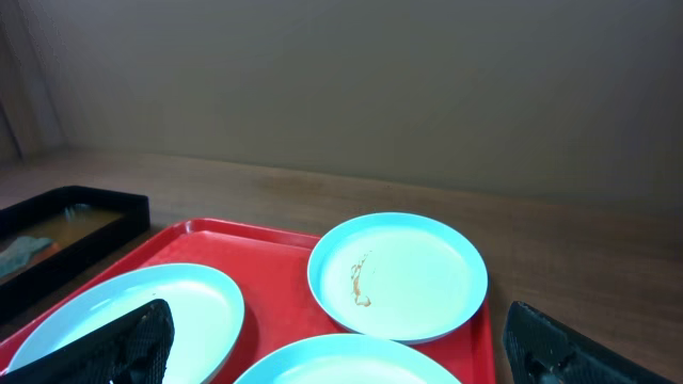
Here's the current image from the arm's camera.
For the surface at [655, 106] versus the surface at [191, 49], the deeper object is the surface at [191, 49].
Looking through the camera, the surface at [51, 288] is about 376 mm away.
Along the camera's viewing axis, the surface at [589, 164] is 530 mm out.
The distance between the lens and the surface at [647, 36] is 447 mm.
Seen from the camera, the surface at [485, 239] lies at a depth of 465 mm.
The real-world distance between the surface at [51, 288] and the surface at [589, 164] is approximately 734 mm.
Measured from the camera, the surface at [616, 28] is 453 mm away.
